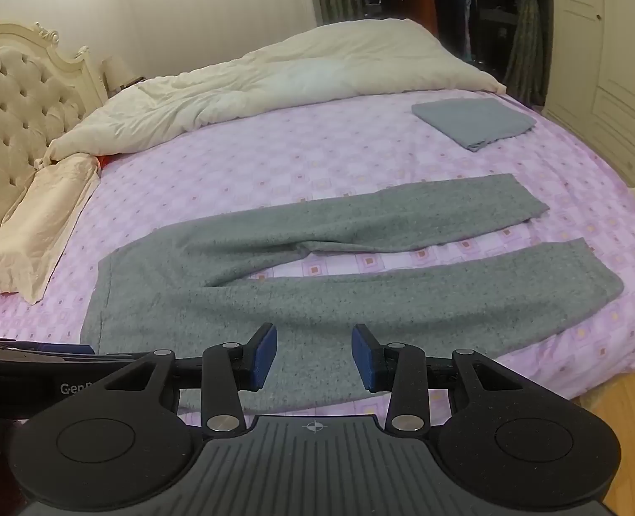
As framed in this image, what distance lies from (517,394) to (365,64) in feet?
3.617

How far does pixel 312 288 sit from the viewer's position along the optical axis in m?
0.421

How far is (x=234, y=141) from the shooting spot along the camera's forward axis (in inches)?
31.66

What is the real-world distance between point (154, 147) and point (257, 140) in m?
0.446

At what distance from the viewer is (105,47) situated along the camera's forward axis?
1.578m

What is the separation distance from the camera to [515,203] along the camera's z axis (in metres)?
0.458

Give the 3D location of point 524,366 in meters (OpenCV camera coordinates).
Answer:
(0.241, 0.125, 0.295)

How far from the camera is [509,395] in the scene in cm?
6.2

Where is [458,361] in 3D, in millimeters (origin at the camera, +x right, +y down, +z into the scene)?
(42, 30, 83)

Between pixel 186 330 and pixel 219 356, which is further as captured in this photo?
pixel 186 330

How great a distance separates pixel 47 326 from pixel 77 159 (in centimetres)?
72.4

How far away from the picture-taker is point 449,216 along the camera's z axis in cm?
45.4

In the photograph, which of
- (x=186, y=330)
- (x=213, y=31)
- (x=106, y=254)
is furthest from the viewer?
(x=213, y=31)

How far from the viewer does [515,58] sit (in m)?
1.522

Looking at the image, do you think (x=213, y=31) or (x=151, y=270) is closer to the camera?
(x=151, y=270)

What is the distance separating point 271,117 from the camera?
869mm

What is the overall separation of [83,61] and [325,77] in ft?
5.510

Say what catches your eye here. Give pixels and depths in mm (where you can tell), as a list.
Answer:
- tufted headboard (20, 118)
- cream duvet (296, 76): 931 mm
